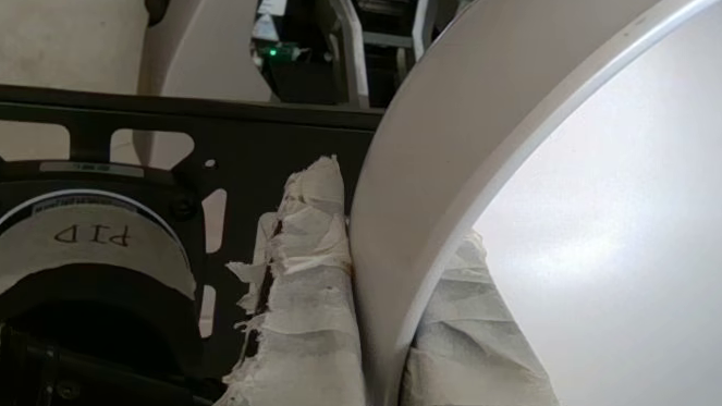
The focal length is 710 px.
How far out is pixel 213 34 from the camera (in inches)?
33.64

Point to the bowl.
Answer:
[698,211]

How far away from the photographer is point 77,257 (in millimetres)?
225

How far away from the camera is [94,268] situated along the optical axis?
0.222 meters

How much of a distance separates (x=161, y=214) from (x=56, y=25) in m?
0.859

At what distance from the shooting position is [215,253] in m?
0.317

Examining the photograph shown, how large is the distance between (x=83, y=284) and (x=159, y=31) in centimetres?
70.7

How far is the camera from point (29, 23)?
1007mm

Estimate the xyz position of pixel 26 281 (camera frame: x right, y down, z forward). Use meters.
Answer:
(-0.107, 0.025, 0.215)

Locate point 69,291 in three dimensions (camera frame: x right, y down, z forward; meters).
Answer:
(-0.092, 0.028, 0.213)

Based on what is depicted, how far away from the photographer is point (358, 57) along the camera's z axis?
2.762 feet

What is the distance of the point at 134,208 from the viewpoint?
279 millimetres

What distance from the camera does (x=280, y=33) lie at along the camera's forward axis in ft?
3.045
